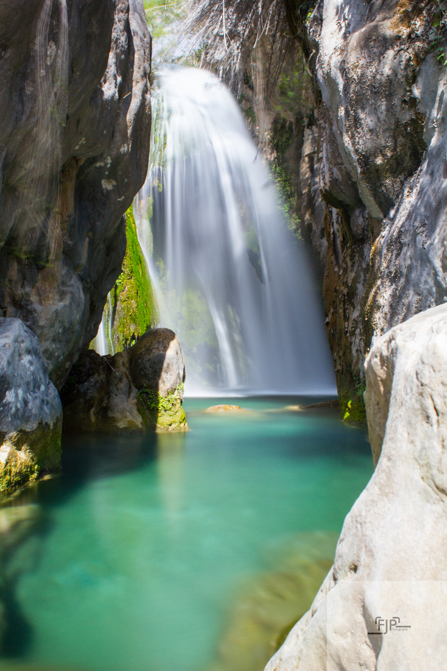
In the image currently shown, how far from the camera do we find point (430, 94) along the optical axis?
17.9 feet

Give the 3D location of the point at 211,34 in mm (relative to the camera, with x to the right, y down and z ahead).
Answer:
(-239, -5950, 9078)

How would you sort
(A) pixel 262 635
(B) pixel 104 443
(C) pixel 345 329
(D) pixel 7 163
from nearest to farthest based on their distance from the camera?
(A) pixel 262 635
(D) pixel 7 163
(B) pixel 104 443
(C) pixel 345 329

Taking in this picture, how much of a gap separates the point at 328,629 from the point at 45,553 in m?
2.62

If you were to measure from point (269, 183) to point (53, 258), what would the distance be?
45.4 feet

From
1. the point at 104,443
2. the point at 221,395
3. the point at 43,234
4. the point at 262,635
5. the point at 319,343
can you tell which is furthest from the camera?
the point at 319,343

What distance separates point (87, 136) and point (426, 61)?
4257 mm

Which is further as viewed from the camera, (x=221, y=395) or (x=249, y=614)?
(x=221, y=395)

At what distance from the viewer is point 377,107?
618cm

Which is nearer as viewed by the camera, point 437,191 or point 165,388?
point 437,191

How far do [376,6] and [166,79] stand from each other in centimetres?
1561

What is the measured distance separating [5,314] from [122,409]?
289 cm

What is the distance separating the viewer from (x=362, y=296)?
27.6 feet

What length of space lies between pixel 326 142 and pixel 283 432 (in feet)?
17.0

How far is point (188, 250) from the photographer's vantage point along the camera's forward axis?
17891 millimetres

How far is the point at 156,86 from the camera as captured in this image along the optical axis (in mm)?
19328

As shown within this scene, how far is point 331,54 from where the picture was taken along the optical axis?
689 cm

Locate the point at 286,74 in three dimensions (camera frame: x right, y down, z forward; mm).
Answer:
(1520, -6297, 11070)

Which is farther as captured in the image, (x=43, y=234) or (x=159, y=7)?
(x=159, y=7)

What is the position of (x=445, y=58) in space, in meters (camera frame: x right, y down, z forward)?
(2.52, -3.14, 5.21)

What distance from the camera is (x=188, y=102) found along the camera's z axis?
766 inches

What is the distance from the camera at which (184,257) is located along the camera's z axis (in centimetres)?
1775

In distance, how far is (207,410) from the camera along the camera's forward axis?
10555 millimetres
